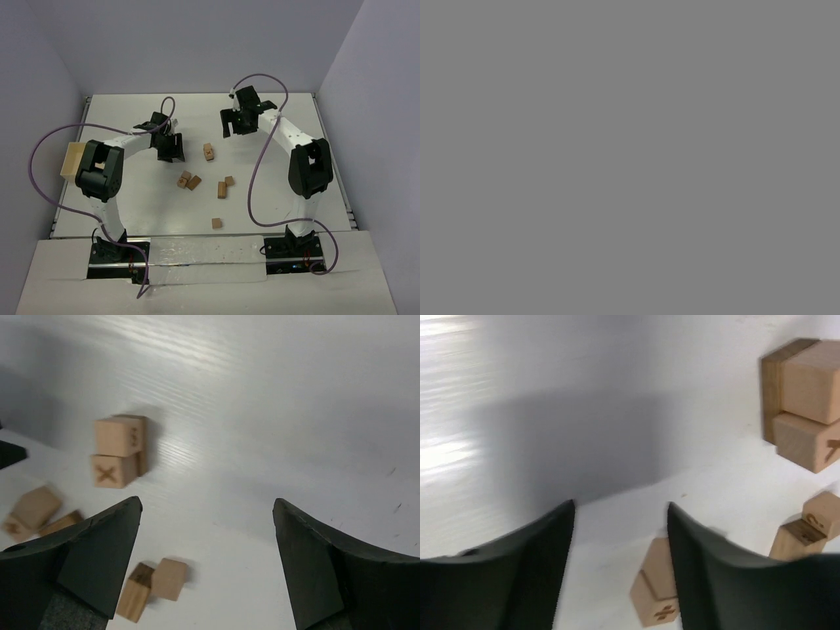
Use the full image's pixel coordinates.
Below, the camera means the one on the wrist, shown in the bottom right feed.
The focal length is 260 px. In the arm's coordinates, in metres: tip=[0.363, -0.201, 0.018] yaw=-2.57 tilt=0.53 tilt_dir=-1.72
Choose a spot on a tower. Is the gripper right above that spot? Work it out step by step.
Tower: pixel (804, 404)
Going straight down, the gripper lands at: (613, 494)
Gap right in the picture ~ 0.096 m
Gap up in the picture ~ 0.056 m
Picture right, in the arm's axes = (cos(yaw), sin(yaw)) = (cos(-2.57), sin(-2.57)) = (-0.841, -0.541)
Picture up, in the arm's axes = (-sin(yaw), cos(yaw)) = (0.541, -0.841)
Move = gap right * picture right + gap up * picture up = 0.096 * (-0.841, -0.541) + 0.056 * (0.541, -0.841) = (-0.050, -0.099) m
Target = tip + move = (0.363, -0.201) + (-0.050, -0.099) = (0.313, -0.300) m
Length of the move = sqrt((-0.050)**2 + (-0.099)**2) = 0.111 m
Lined up (within 0.02 m)? 0.111 >= 0.02, so no
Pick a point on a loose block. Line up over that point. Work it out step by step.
Loose block: pixel (658, 592)
Going straight down, the gripper lands at: (613, 494)
Gap right in the picture ~ 0.025 m
Gap up in the picture ~ -0.076 m
Picture right, in the arm's axes = (cos(yaw), sin(yaw)) = (cos(-2.57), sin(-2.57)) = (-0.841, -0.541)
Picture up, in the arm's axes = (-sin(yaw), cos(yaw)) = (0.541, -0.841)
Move = gap right * picture right + gap up * picture up = 0.025 * (-0.841, -0.541) + (-0.076) * (0.541, -0.841) = (-0.062, 0.050) m
Target = tip + move = (0.363, -0.201) + (-0.062, 0.050) = (0.301, -0.151) m
Length of the move = sqrt((-0.062)**2 + 0.050**2) = 0.080 m
Lined up before the move (within 0.02 m)? 0.080 >= 0.02, so no
